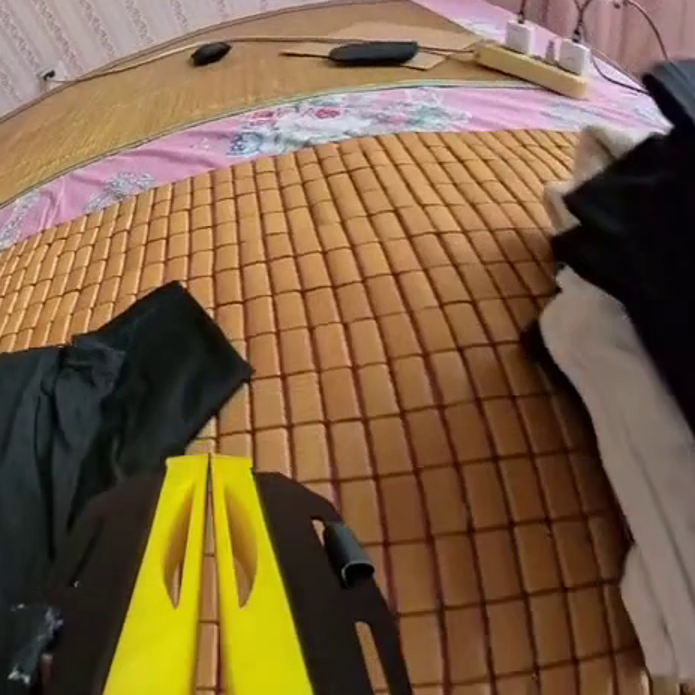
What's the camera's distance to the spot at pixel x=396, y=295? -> ~33.1 centimeters
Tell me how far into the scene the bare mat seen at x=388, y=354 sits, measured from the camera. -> ~29.8 centimeters
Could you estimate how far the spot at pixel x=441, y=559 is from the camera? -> ~21.2 centimeters
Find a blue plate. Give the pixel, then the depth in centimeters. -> no blue plate in this image
